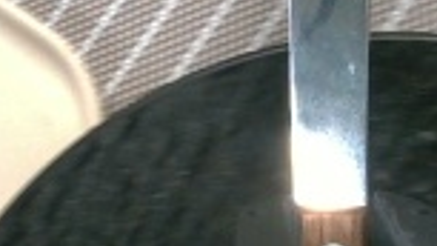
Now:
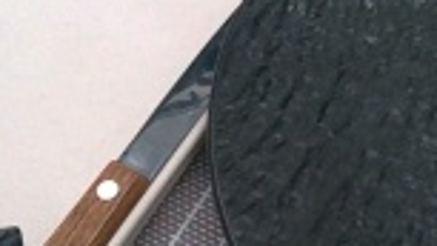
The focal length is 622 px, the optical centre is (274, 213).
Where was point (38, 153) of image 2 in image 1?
out of view
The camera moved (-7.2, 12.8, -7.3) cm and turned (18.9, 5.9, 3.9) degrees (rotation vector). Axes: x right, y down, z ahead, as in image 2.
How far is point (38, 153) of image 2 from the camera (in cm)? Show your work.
Same point in image 1: out of view, so can't triangulate
Depth ~ 19.2 cm
